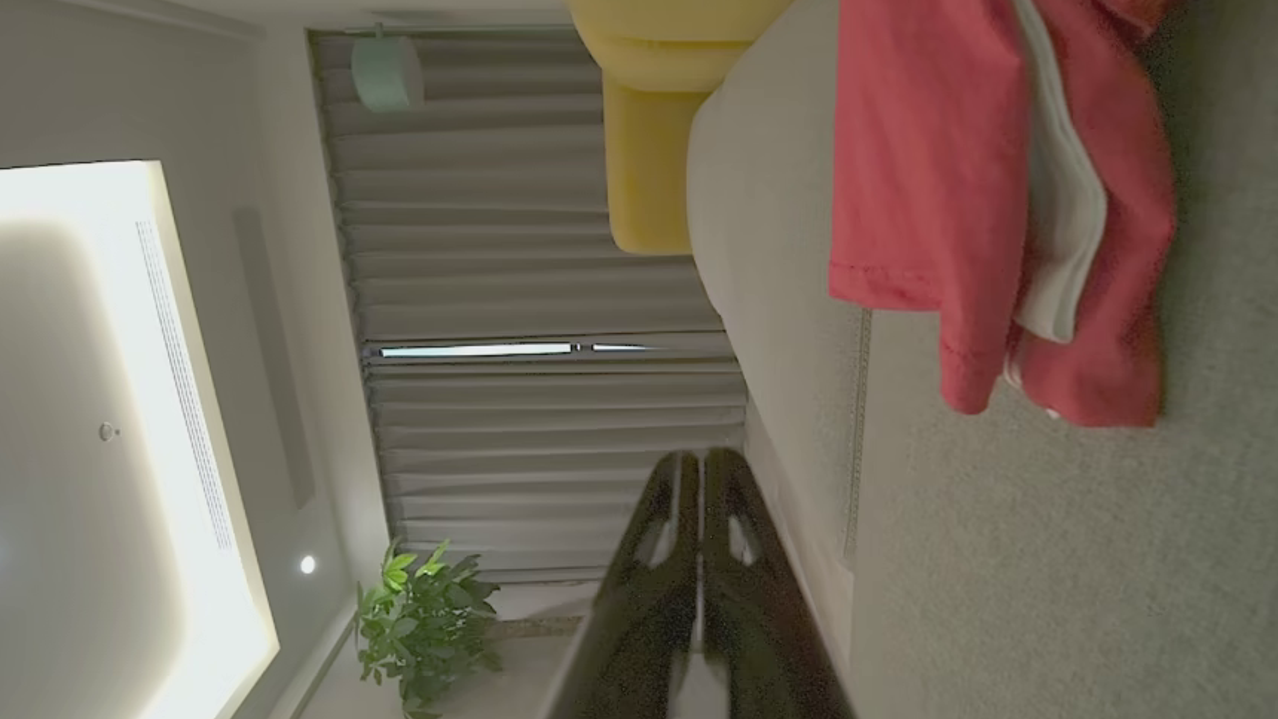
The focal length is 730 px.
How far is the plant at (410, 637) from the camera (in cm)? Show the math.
True span: about 58.8 cm
Opposite edges: (359, 640), (488, 633)
Span in pixels = sqrt((488 - 359)^2 + (640 - 633)^2) = 129 px
Distance = focal length * true span / span in pixels = 730 * 58.8 / 129 = 332.7 cm
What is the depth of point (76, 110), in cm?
228.7
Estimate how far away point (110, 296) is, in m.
2.378
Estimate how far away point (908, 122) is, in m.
0.180
